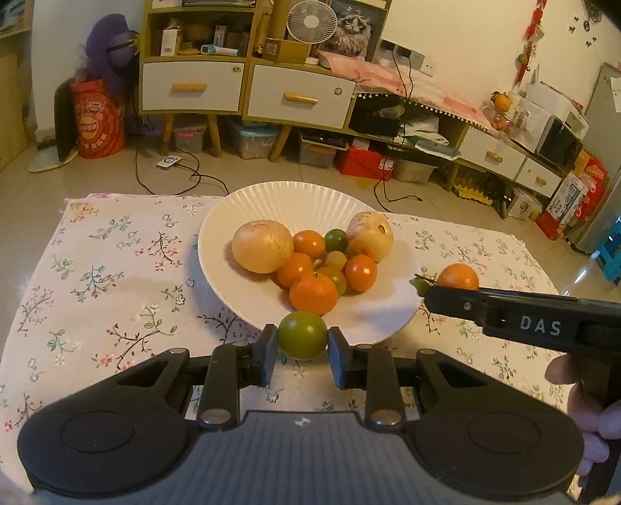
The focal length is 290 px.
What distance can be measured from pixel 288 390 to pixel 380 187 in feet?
3.53

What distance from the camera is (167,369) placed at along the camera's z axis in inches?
3.12

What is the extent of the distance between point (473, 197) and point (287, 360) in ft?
4.89

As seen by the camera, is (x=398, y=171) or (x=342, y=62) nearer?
(x=342, y=62)

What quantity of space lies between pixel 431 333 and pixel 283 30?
107.0 cm

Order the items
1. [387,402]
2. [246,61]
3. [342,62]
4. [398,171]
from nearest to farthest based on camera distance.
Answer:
[387,402]
[246,61]
[342,62]
[398,171]

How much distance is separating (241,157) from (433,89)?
2.795 feet

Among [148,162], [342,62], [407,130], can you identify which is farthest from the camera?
[407,130]

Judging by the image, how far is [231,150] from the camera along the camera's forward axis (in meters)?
1.08

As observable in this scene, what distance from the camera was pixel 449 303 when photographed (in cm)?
13.6

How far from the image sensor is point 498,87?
3.499 feet

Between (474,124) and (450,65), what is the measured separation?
359mm

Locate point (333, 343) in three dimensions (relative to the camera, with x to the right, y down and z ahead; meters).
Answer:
(0.014, 0.034, 0.122)

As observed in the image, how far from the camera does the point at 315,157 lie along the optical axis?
1.11 m

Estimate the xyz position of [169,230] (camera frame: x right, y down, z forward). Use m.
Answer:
(-0.142, -0.038, 0.288)

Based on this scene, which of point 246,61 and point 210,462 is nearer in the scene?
point 210,462

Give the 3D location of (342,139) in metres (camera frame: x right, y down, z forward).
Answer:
(0.161, -0.497, 1.054)

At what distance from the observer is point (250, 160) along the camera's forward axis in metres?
1.07

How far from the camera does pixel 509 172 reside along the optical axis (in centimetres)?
116.1

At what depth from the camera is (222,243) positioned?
249 millimetres

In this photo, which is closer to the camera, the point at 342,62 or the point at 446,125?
the point at 342,62

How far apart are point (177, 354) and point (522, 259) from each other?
1.844 ft

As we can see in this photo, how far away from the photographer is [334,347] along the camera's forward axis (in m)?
0.12
